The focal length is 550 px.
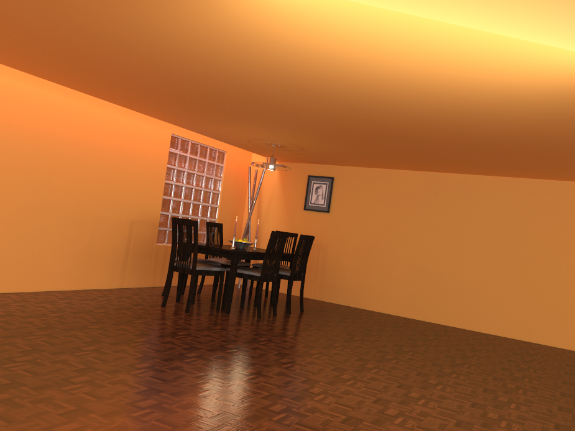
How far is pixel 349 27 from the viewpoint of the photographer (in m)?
2.34

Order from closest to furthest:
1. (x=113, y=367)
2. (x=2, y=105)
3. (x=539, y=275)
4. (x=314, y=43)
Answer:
(x=314, y=43) < (x=113, y=367) < (x=2, y=105) < (x=539, y=275)

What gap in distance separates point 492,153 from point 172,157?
3.38m

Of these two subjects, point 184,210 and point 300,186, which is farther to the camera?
point 300,186

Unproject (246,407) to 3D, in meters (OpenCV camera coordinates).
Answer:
(-0.19, 0.88, 2.51)

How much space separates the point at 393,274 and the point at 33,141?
407 centimetres

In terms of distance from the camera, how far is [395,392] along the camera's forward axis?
10.1ft

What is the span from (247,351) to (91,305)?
1.63 meters

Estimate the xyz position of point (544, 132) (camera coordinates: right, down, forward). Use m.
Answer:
(1.74, -0.56, 3.74)

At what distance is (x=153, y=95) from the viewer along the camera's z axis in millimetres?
4237

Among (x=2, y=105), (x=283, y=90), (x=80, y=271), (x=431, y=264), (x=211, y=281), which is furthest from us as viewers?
(x=211, y=281)

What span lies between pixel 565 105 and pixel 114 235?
4.18 m

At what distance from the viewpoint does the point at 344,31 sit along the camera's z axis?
7.89 feet

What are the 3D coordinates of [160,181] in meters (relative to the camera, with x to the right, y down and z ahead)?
(-1.39, -0.38, 6.03)

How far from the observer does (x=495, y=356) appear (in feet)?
15.2

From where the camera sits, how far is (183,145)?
20.8ft

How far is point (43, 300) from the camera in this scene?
14.5 feet

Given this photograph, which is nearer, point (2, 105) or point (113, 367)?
point (113, 367)

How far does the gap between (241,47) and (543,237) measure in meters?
4.30

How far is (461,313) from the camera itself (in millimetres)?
6098

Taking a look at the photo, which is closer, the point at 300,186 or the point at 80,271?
the point at 80,271

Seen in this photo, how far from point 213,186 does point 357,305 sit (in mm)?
2307

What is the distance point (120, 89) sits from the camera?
4172 millimetres
